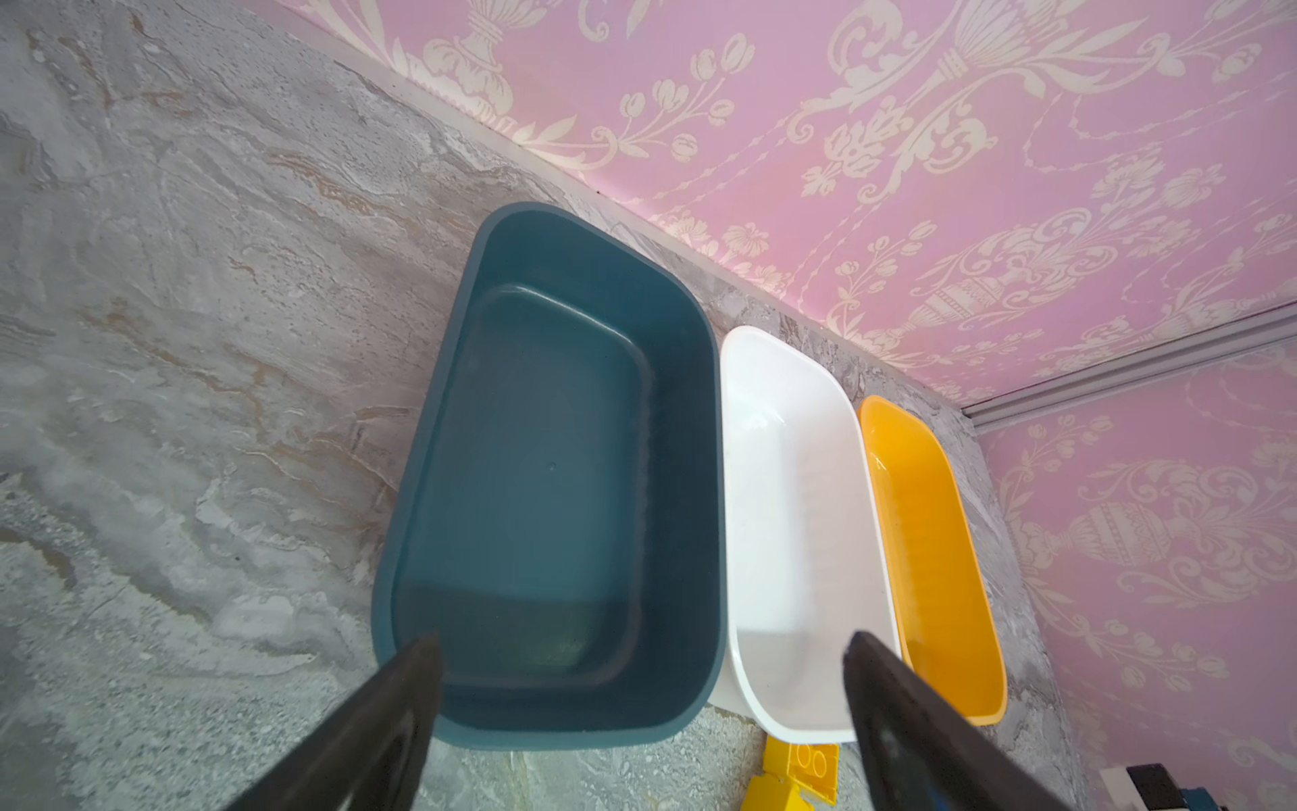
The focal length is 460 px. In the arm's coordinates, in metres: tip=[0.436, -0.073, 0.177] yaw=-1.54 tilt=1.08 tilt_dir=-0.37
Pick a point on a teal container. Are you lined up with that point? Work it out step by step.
Teal container: at (556, 550)
Where the gripper would land if lowered straight down: (433, 658)
Error right in the picture ≈ 0.056 m
Error up in the picture ≈ 0.049 m
Picture right, in the arm's axes = (cos(yaw), sin(yaw)) = (cos(-1.54), sin(-1.54)) = (0.031, -1.000)
Picture up, in the arm's axes = (-sin(yaw), cos(yaw)) = (1.000, 0.031)
Move = error right × picture right + error up × picture up = 0.056 × (0.031, -1.000) + 0.049 × (1.000, 0.031) = (0.051, -0.054) m
Goal = tip + move = (0.436, -0.073) + (0.051, -0.054) = (0.487, -0.127) m
Distance to move = √(0.051² + (-0.054)²) = 0.074 m
Lined up (within 0.02 m)? 0.074 ≥ 0.02, so no
